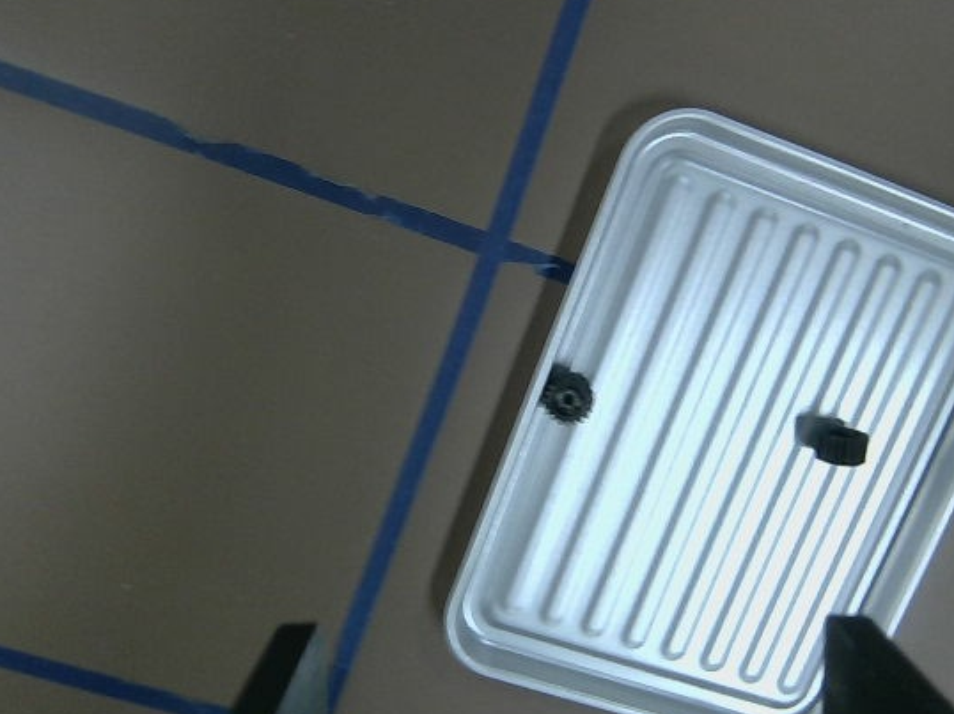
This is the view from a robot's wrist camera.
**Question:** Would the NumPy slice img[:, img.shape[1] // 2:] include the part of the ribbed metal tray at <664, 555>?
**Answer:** yes

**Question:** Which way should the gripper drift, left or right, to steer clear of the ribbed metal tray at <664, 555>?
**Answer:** left

